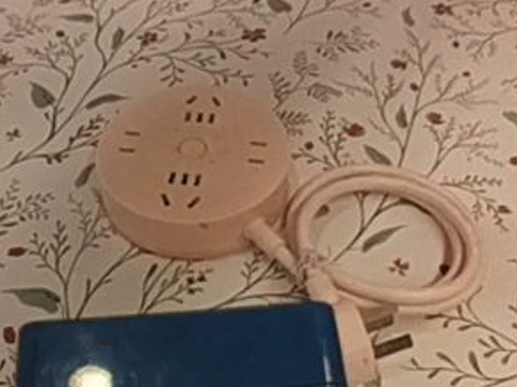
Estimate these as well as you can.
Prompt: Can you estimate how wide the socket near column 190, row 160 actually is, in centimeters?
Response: 9.5 centimeters

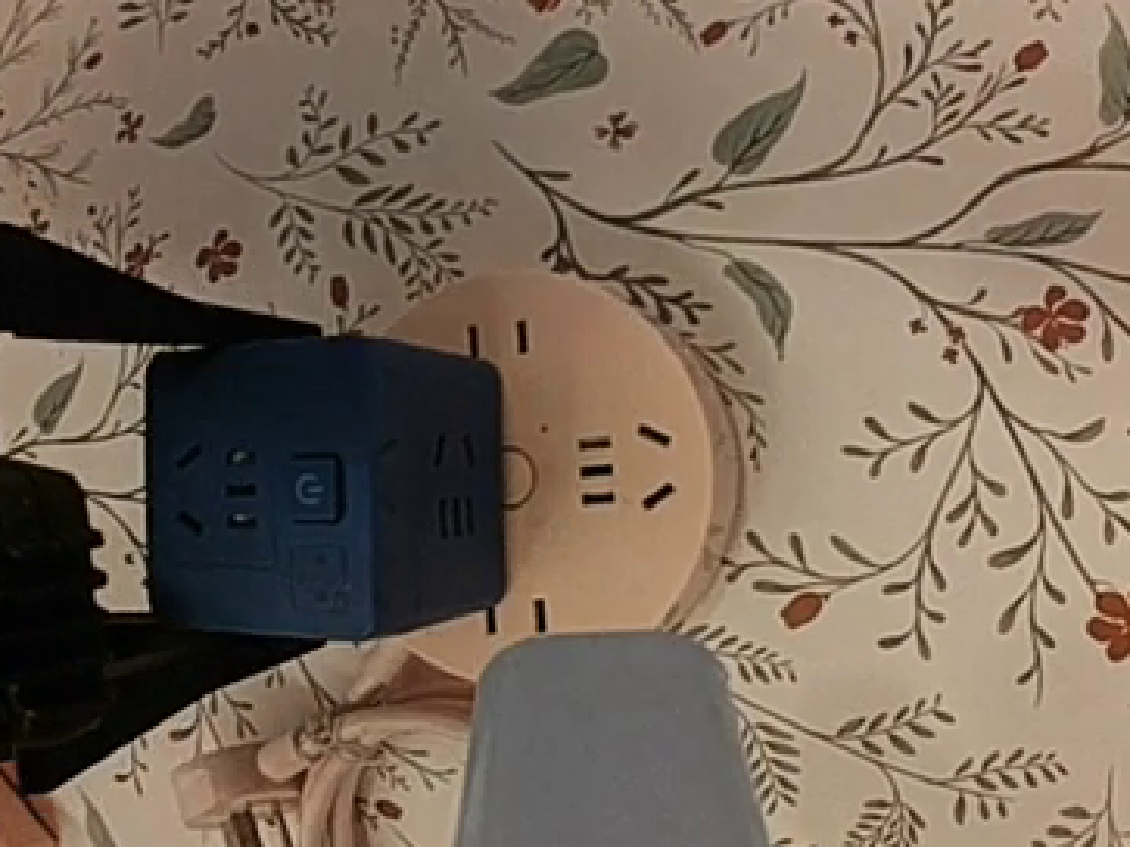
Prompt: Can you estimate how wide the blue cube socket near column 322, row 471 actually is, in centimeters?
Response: 7.7 centimeters

